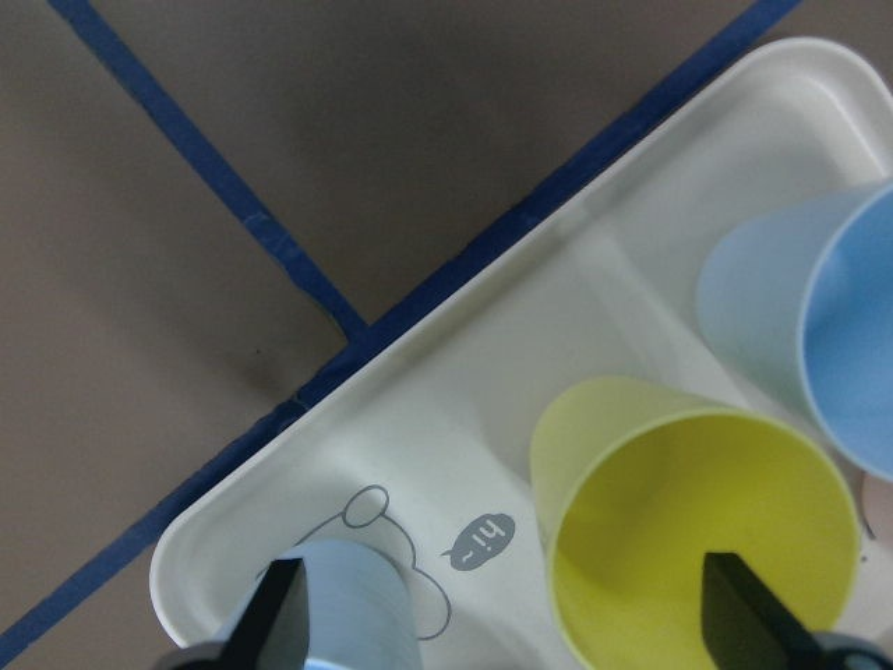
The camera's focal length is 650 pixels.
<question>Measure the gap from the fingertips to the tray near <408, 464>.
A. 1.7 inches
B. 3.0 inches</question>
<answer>B</answer>
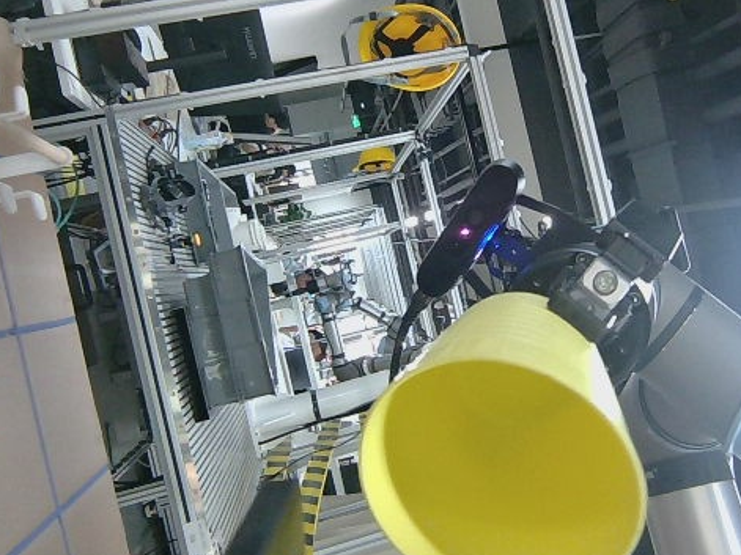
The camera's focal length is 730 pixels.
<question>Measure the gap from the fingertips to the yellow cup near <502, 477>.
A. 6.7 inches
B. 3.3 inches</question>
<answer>A</answer>
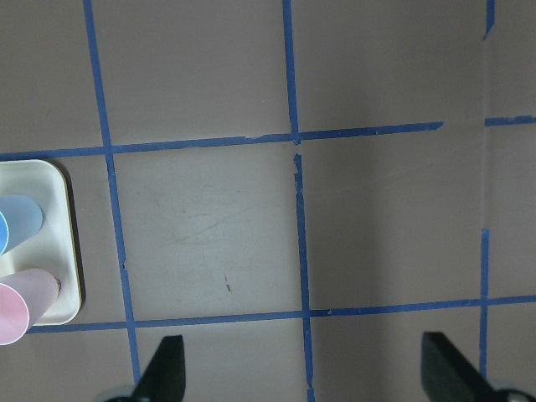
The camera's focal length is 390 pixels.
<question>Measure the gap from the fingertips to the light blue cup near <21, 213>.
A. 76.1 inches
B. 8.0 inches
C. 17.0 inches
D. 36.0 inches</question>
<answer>C</answer>
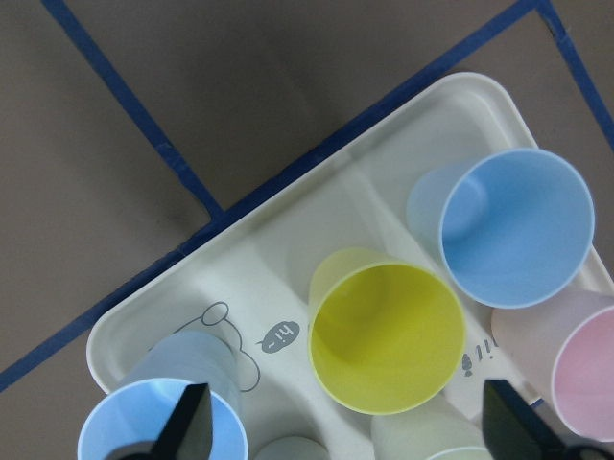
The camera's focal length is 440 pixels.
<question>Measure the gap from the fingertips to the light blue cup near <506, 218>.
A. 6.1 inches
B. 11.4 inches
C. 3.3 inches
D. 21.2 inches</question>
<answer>A</answer>
